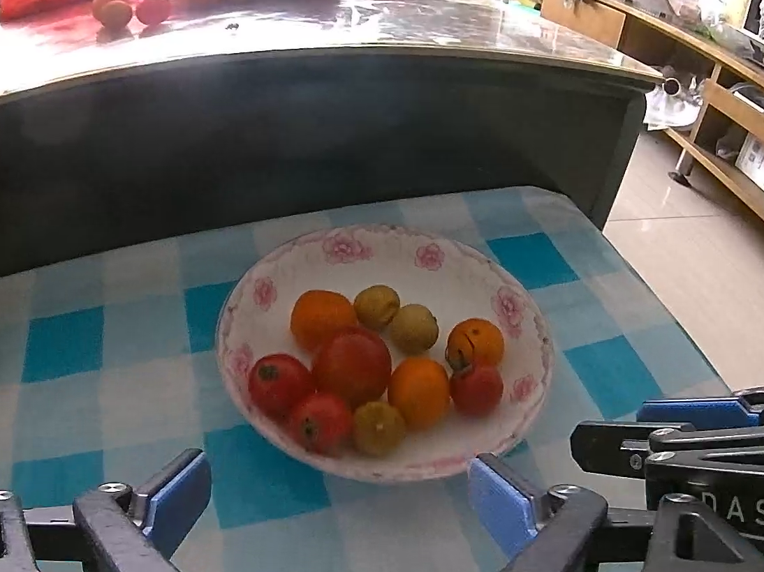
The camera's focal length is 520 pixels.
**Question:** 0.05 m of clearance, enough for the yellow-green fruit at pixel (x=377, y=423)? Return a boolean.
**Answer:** True

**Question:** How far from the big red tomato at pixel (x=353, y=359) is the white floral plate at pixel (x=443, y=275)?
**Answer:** 0.111 m

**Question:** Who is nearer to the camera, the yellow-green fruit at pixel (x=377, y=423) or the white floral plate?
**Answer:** The yellow-green fruit

